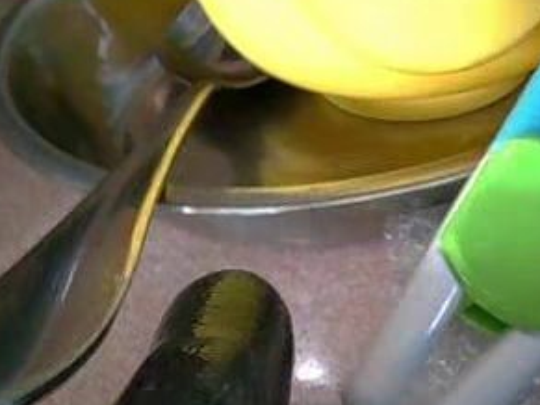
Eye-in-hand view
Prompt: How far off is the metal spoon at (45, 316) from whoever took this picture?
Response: 9.9cm

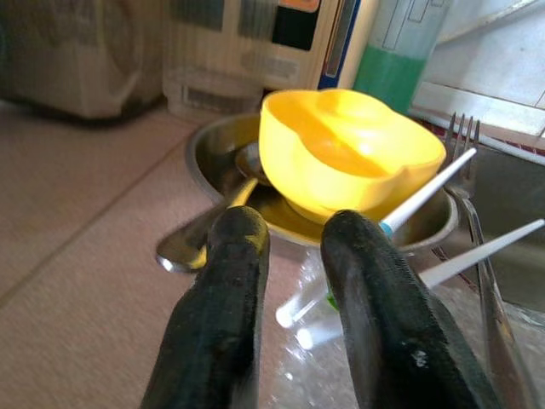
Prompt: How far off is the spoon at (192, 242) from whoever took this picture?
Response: 12.8cm

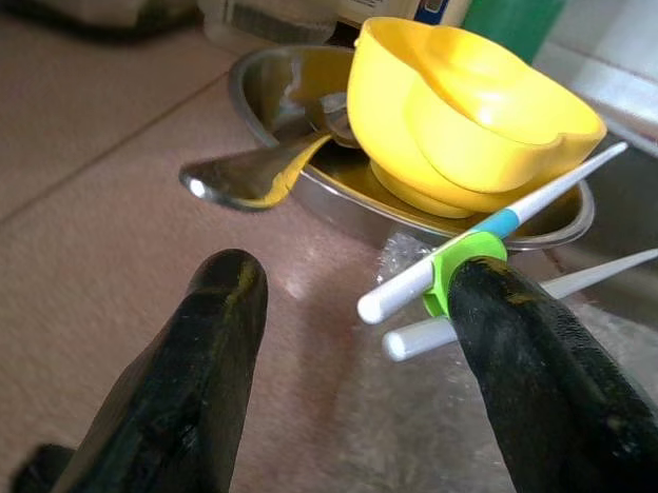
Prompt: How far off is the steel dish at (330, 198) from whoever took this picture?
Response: 14.1cm

